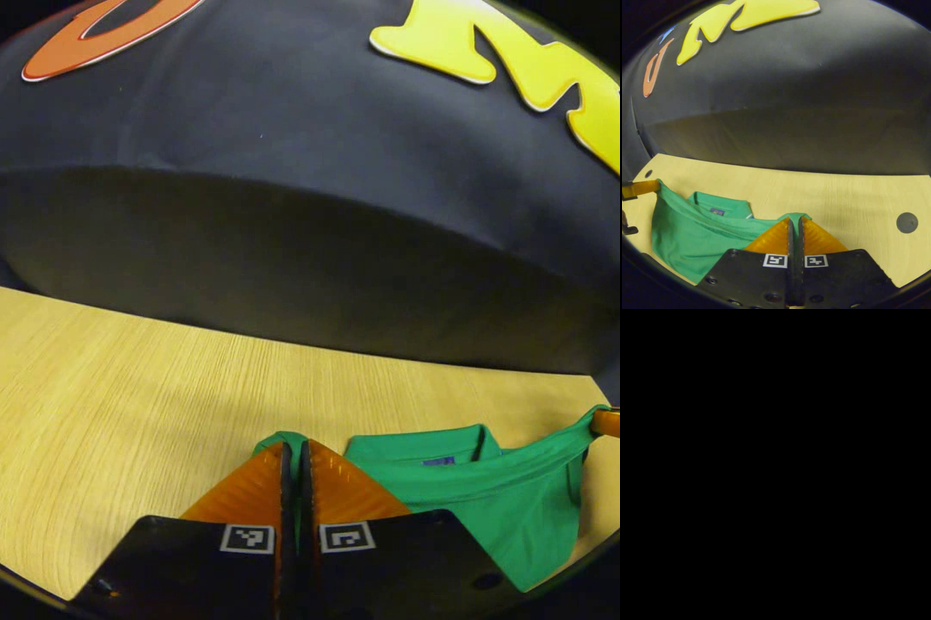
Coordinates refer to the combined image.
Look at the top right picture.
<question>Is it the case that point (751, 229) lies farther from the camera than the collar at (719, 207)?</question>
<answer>no</answer>
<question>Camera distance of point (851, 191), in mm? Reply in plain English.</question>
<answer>229 millimetres from the camera.</answer>
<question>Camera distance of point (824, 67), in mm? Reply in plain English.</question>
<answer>130 millimetres or so.</answer>
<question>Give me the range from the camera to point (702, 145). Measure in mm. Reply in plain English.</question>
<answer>Depth: 335 millimetres.</answer>
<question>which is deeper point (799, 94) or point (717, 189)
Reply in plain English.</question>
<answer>The more distant is point (717, 189).</answer>
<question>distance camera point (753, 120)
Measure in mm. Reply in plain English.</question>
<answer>Estimated at 225 millimetres.</answer>
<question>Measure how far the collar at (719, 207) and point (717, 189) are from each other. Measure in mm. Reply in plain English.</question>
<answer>I'd say 57 millimetres.</answer>
